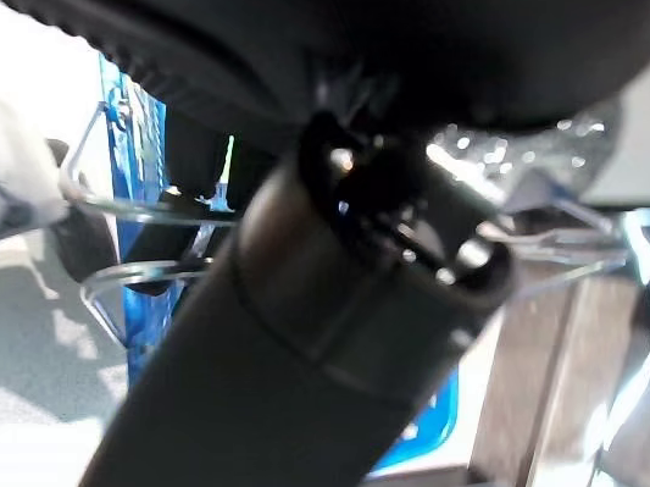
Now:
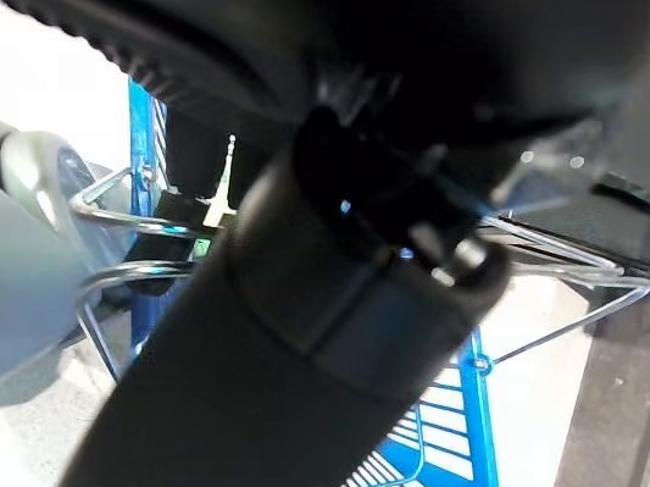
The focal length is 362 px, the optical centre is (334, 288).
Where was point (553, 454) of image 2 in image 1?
[479, 375]
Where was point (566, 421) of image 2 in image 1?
[490, 346]
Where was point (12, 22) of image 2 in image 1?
out of view
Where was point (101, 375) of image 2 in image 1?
hidden
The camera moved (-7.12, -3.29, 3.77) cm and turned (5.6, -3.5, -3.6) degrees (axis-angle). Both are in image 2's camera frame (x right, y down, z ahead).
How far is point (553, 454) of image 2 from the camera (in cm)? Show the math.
In image 1: (479, 375)
Lens distortion: small
Corrected for the turn = (479, 375) rotated by (-5.6, 3.5, 3.6) degrees = (503, 427)
Disparity in x = 503 − 553 = -50 px
Pixels from centre = 503 − 334 = 169 px
Depth = (focal length × move right − pixels from centre × move ahead) ÷ disparity = (362 × (-7.12) − 169 × 3.77) ÷ (-50) = (-2577.44 − 637.13) ÷ (-50) = -3214.57 ÷ (-50) = 64.3 cm
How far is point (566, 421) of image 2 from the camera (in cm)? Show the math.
In image 1: (490, 346)
Lens distortion: small
Corrected for the turn = (490, 346) rotated by (-5.6, 3.5, 3.6) degrees = (516, 396)
Disparity in x = 516 − 566 = -50 px
Pixels from centre = 516 − 334 = 182 px
Depth = (focal length × move right − pixels from centre × move ahead) ÷ disparity = (362 × (-7.12) − 182 × 3.77) ÷ (-50) = (-2577.44 − 686.14) ÷ (-50) = -3263.58 ÷ (-50) = 65.3 cm
